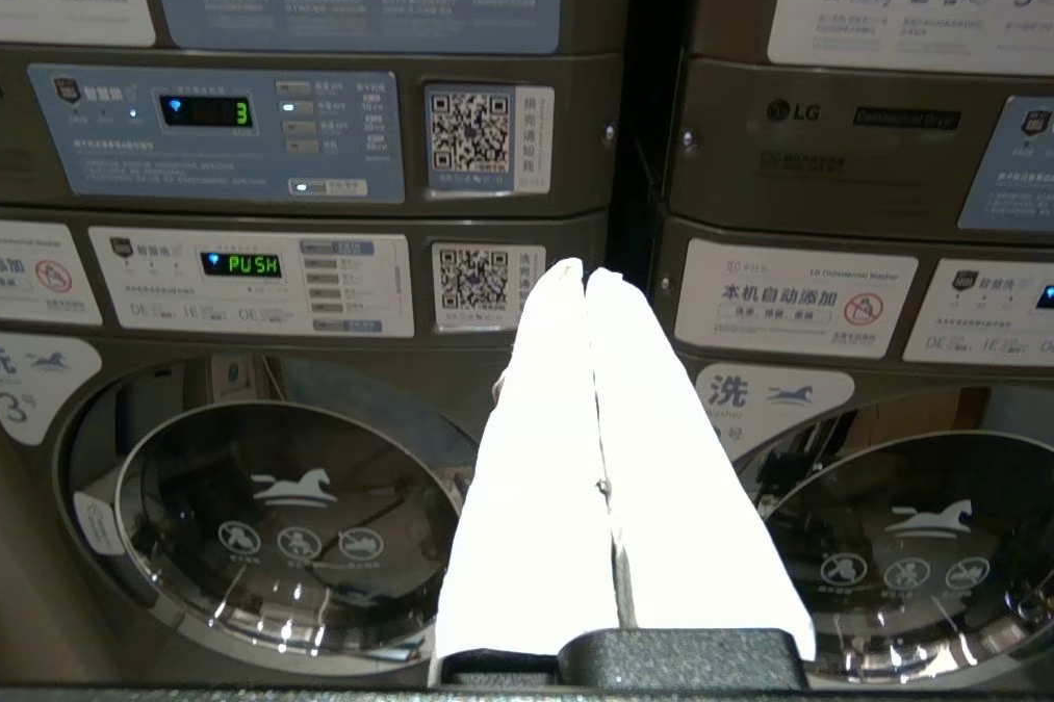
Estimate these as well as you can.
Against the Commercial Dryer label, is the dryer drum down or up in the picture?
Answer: down
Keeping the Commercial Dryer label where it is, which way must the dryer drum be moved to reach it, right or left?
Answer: left
